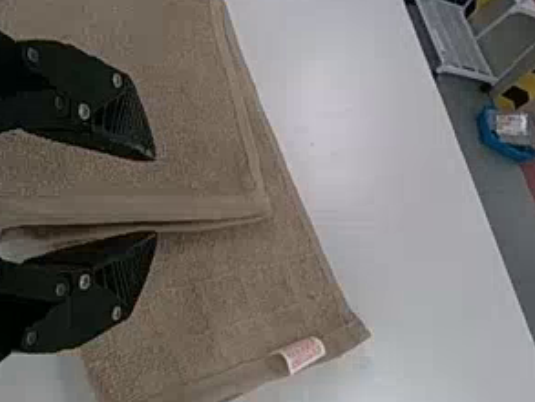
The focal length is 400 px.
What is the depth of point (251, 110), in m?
0.33
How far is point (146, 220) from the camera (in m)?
0.24
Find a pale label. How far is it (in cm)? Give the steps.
Pixel: (302, 353)
Endpoints: (286, 362), (321, 342)
Size in the image = sqrt((321 - 286)^2 + (362 - 342)^2) = 40 px
Real size: about 2.4 cm
Distance from the camera = focal length * real size / size in the image = 400 * 2.4 / 40 = 24.0 cm
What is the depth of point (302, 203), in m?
0.31
